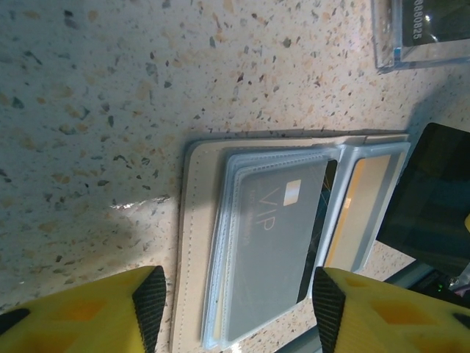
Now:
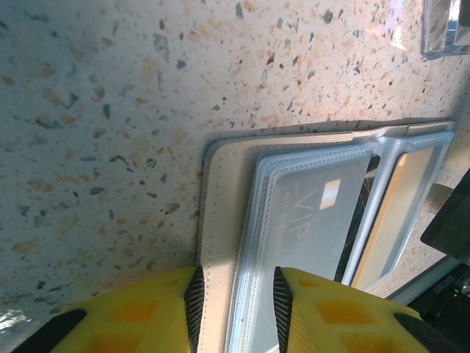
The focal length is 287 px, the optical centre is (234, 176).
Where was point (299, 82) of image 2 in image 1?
[266, 95]
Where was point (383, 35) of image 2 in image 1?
[338, 55]
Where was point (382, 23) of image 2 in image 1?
[336, 45]
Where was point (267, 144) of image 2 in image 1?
[241, 146]
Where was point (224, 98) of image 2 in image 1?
[203, 109]
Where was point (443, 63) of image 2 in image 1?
[398, 75]
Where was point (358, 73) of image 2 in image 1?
[318, 86]
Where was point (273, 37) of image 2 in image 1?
[241, 60]
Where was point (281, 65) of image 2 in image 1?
[250, 82]
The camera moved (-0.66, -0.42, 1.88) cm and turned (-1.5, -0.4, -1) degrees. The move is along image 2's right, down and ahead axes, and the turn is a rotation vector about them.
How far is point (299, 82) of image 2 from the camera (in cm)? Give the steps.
In image 1: (266, 95)
Lens distortion: small
Without the rotation = (266, 95) rotated by (1.5, 0.4, 1) degrees = (270, 87)
Disparity in x = 270 - 299 = -29 px
Pixels from centre = 270 - 234 = 36 px
Depth = (focal length × move right - pixels from centre × move ahead) / disparity = (287 × (-0.66) - 36 × 1.88) / (-29) = (-189.42 - 67.68) / (-29) = -257.1 / (-29) = 8.9 cm
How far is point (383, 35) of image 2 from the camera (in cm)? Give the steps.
In image 1: (338, 55)
Lens distortion: small
Without the rotation = (338, 55) rotated by (1.5, 0.4, 1) degrees = (344, 48)
Disparity in x = 344 - 383 = -39 px
Pixels from centre = 344 - 234 = 110 px
Depth = (focal length × move right - pixels from centre × move ahead) / disparity = (287 × (-0.66) - 110 × 1.88) / (-39) = (-189.42 - 206.8) / (-39) = -396.22 / (-39) = 10.2 cm
